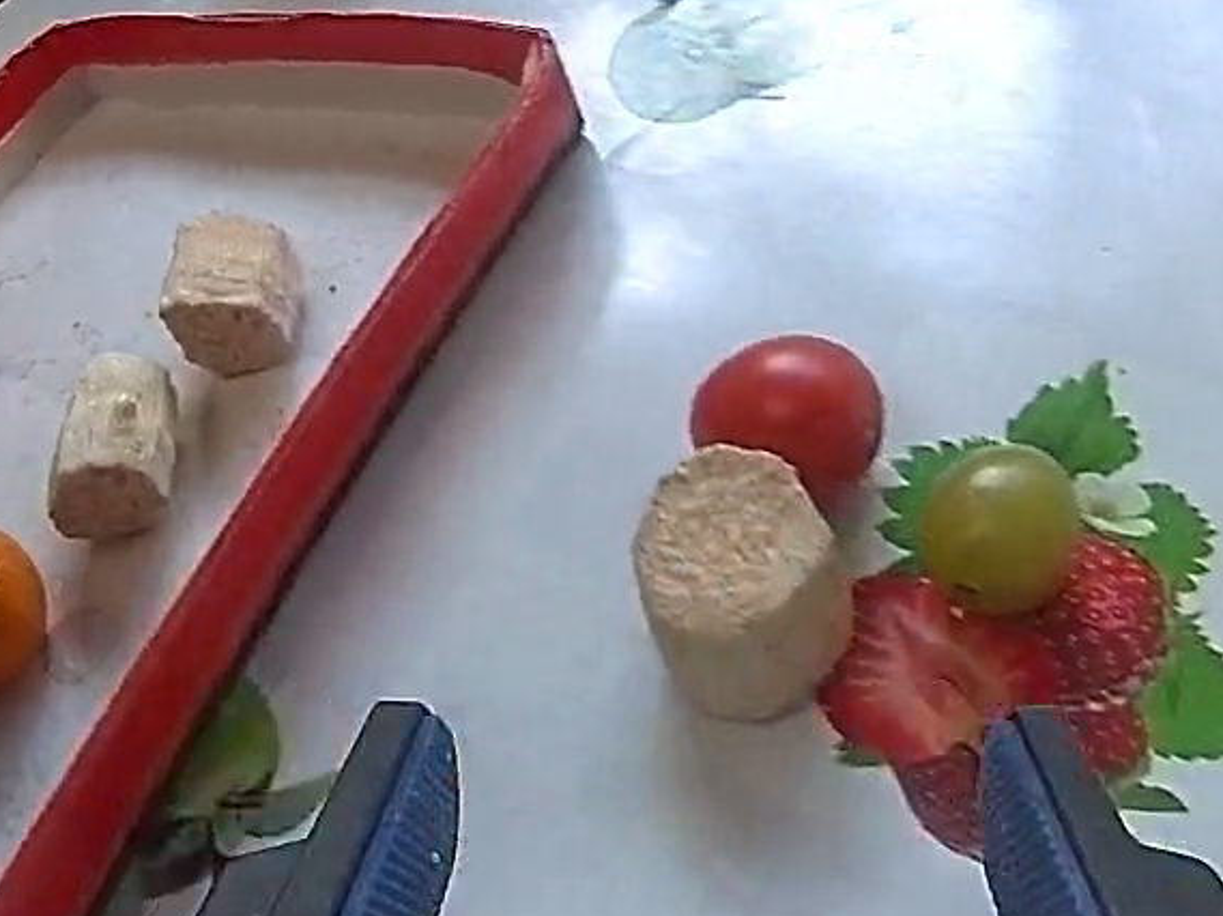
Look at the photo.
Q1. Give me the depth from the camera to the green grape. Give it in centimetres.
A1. about 20.4 cm

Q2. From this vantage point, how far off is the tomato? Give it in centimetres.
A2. about 22.1 cm

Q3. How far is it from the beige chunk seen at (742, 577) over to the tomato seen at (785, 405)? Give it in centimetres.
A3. about 3.4 cm

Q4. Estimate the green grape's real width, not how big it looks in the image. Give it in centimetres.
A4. about 2.8 cm

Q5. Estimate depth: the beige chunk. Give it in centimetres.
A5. about 20.0 cm

